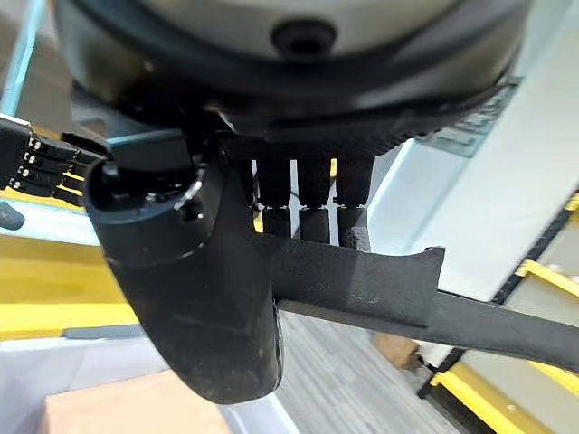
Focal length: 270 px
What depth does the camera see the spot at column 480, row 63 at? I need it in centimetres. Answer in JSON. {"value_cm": 4.6}
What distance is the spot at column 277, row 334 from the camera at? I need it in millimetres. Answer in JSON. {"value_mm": 86}
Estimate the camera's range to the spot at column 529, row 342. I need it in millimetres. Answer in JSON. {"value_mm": 112}
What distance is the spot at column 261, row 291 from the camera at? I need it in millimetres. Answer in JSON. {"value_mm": 74}
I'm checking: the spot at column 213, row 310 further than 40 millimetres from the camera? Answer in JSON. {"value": true}
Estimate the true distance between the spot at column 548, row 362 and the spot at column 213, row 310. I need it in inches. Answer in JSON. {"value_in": 5.8}
